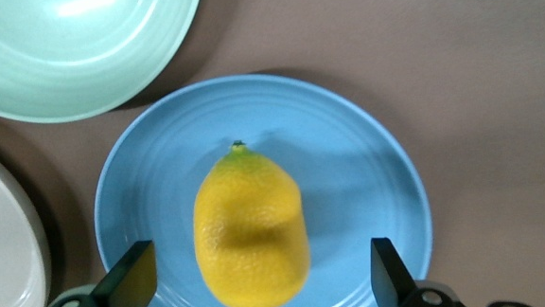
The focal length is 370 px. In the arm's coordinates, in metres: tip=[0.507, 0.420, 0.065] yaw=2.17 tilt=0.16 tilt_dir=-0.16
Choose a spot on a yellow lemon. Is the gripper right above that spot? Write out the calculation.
Yellow lemon: at (253, 228)
Spot straight below the gripper: (265, 238)
Error right in the image ≈ -0.006 m
Error up in the image ≈ 0.004 m
Image right, in the arm's axes = (cos(yaw), sin(yaw)) = (cos(2.17), sin(2.17)) = (-0.564, 0.826)
Image up, in the arm's axes = (-sin(yaw), cos(yaw)) = (-0.826, -0.564)
Move = error right · image right + error up · image up = -0.006 · (-0.564, 0.826) + 0.004 · (-0.826, -0.564) = (0.000, -0.007) m
Target = tip + move = (0.507, 0.420) + (0.000, -0.007) = (0.507, 0.413) m
Distance to move = √(0.000² + (-0.007)²) = 0.007 m
Lined up (within 0.02 m)? 0.007 < 0.02, so yes
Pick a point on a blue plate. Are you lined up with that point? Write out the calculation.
Blue plate: at (360, 167)
Spot straight below the gripper: (265, 238)
Error right in the image ≈ 0.048 m
Error up in the image ≈ 0.015 m
Image right, in the arm's axes = (cos(yaw), sin(yaw)) = (cos(2.17), sin(2.17)) = (-0.564, 0.826)
Image up, in the arm's axes = (-sin(yaw), cos(yaw)) = (-0.826, -0.564)
Move = error right · image right + error up · image up = 0.048 · (-0.564, 0.826) + 0.015 · (-0.826, -0.564) = (-0.039, 0.031) m
Target = tip + move = (0.507, 0.420) + (-0.039, 0.031) = (0.468, 0.451) m
Distance to move = √((-0.039)² + 0.031²) = 0.050 m
Lined up (within 0.02 m)? 0.050 ≥ 0.02, so no
